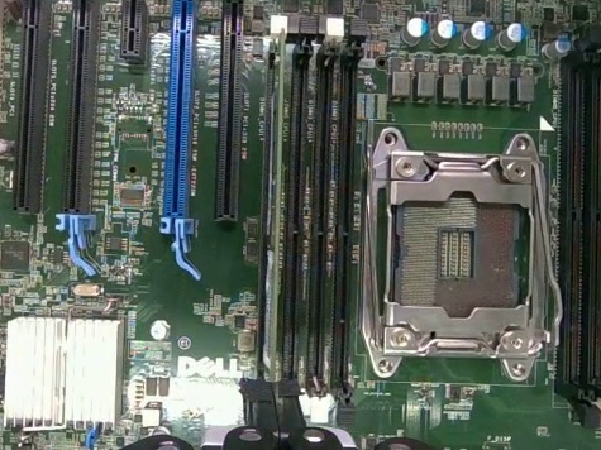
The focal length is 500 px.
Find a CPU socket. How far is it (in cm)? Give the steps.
Pixel: (459, 281)
Opposite edges: (460, 356), (465, 154)
Apparent size = √((465 - 460)² + (356 - 154)²) = 202 px
Real size ≈ 8.4 cm
Depth = focal length × real size / apparent size = 500 × 8.4 / 202 = 20.8 cm
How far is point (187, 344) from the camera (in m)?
0.206
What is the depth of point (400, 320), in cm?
20.2
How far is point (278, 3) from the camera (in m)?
0.212
